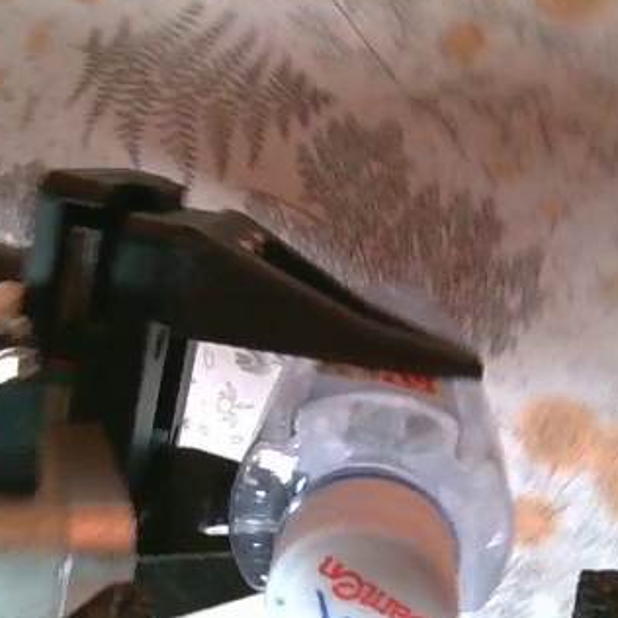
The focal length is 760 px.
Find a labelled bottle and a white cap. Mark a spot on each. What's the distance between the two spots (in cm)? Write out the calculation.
Labelled bottle: pixel (372, 501), depth ≈ 12.2 cm
White cap: pixel (362, 573), depth ≈ 11.6 cm
Gap across the image ≈ 1.0 cm
Depth gap = 12.2 - 11.6 = 0.6 cm
Straight-line distance = √(gap across the image² + depth gap²) = √(1.0² + 0.6²) = 1.2 cm
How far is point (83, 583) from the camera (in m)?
0.101
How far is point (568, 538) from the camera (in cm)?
31.2
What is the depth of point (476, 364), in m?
0.184
